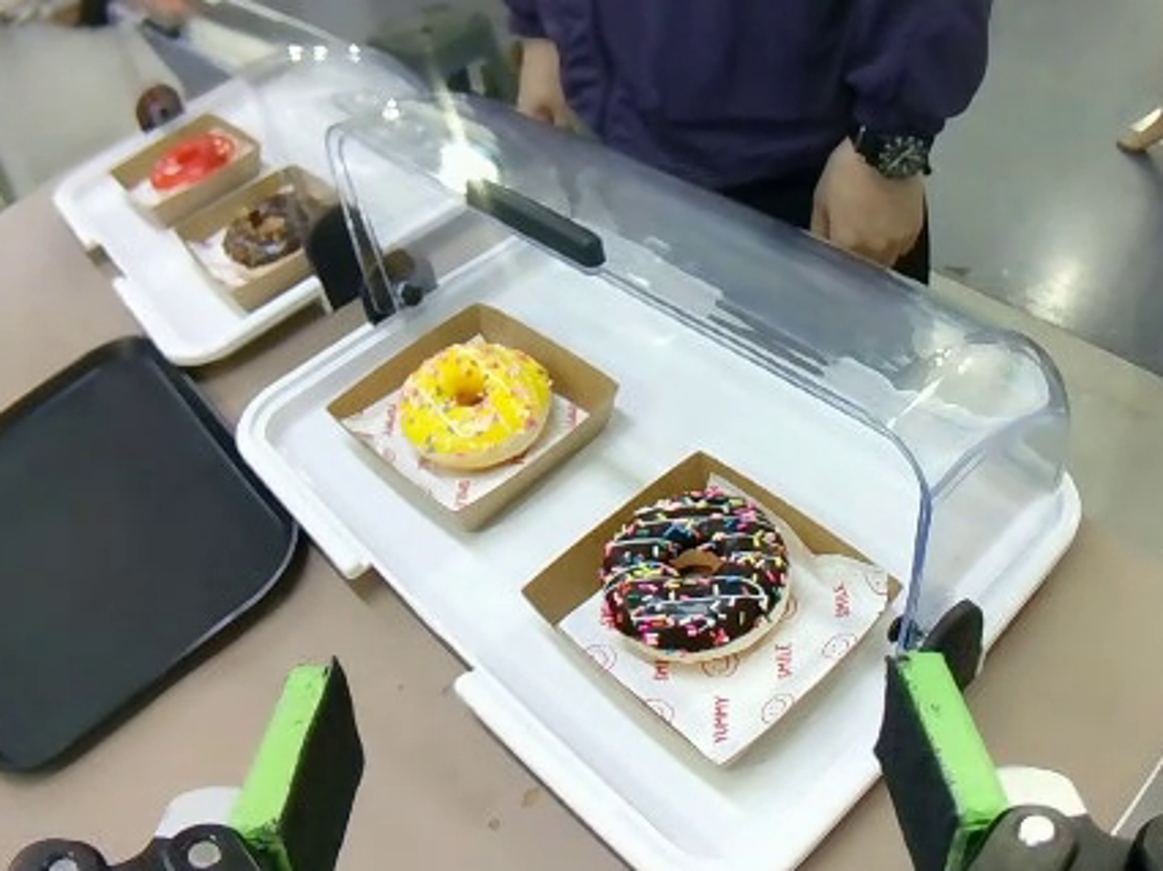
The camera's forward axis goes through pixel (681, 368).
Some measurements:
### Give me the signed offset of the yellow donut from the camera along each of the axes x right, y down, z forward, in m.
(-0.127, 0.020, 0.603)

